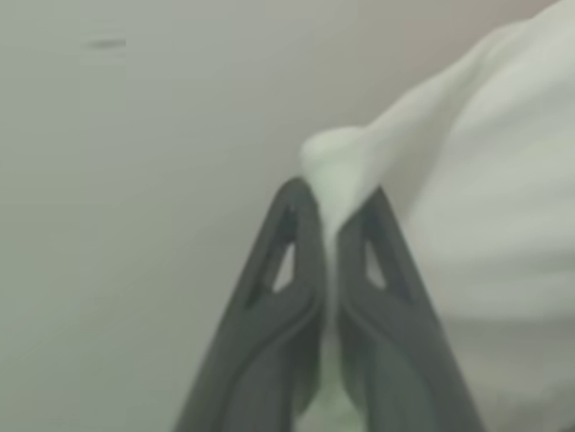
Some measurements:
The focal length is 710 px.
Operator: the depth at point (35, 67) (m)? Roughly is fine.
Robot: approx. 0.28 meters
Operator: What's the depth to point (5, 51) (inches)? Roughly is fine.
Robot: approx. 11 inches
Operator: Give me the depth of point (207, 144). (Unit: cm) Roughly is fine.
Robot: approx. 30 centimeters
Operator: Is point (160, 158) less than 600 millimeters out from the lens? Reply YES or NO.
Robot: YES
